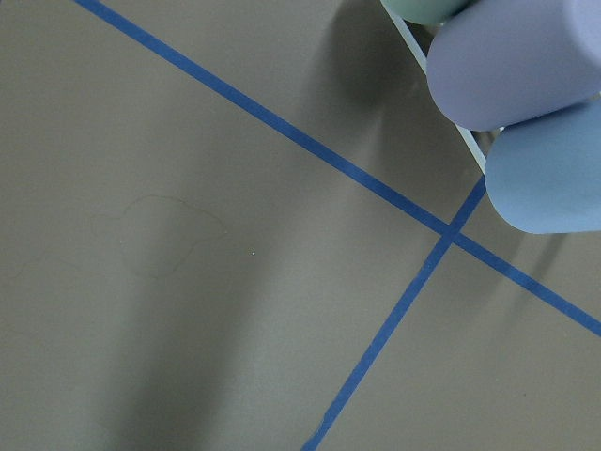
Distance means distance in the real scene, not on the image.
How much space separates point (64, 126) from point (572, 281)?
0.422 metres

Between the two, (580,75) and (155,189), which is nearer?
(580,75)

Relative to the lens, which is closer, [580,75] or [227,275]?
[580,75]

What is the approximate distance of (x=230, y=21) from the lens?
33.4 cm

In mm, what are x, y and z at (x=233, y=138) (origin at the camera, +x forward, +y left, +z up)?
(340, 53, 67)

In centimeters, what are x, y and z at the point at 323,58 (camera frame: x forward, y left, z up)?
(33.6, -1.8, 12.8)

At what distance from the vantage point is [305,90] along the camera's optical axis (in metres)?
0.337

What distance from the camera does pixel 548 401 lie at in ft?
1.156

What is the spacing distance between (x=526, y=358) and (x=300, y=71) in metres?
0.292

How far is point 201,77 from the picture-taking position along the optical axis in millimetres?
337

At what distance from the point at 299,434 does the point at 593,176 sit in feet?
0.930

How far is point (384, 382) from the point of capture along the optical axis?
352mm

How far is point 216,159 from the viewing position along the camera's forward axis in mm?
341

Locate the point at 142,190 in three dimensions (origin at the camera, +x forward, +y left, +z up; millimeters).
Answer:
(343, 125, 27)

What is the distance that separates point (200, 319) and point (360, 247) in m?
0.141

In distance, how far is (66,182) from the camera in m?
0.343

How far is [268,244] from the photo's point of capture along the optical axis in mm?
345

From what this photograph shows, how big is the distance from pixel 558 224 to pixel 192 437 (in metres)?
0.313

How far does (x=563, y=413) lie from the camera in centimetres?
35.3

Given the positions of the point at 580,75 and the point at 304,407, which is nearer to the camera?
the point at 580,75

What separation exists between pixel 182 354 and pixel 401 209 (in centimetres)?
21.1
